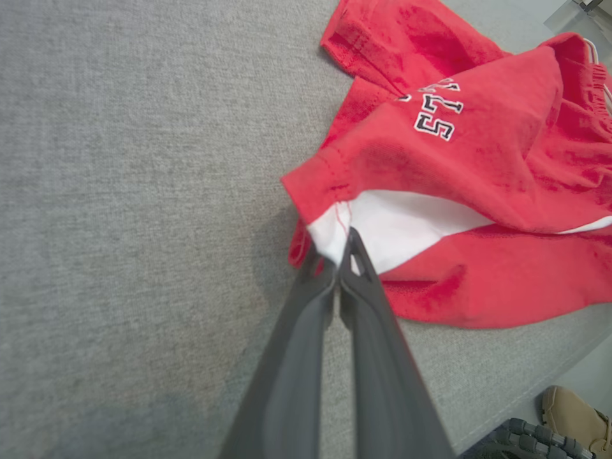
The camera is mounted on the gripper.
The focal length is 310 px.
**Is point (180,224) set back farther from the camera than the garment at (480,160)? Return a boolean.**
False

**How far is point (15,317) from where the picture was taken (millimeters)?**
89 mm.

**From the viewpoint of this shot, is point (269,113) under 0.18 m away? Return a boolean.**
True

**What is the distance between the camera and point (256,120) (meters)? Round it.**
0.14 m.

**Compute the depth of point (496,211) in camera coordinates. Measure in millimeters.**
150 mm.

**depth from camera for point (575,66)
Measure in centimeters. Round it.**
22 cm.

